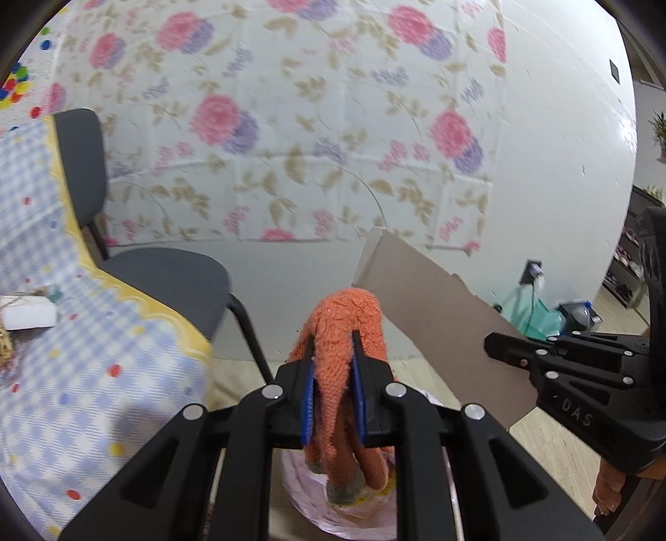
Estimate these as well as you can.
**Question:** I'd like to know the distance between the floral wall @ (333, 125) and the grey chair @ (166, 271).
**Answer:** 39.7 cm

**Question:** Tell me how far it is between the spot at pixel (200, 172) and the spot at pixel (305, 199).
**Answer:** 23.9 cm

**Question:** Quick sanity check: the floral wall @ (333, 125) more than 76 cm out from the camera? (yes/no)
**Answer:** No

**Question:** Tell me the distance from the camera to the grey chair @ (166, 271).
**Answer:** 30.7 cm

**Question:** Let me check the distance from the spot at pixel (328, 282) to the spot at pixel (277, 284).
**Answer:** 12.4 cm

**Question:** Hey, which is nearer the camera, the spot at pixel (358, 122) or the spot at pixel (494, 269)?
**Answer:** The spot at pixel (358, 122)

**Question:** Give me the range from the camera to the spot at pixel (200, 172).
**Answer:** 46.0 cm

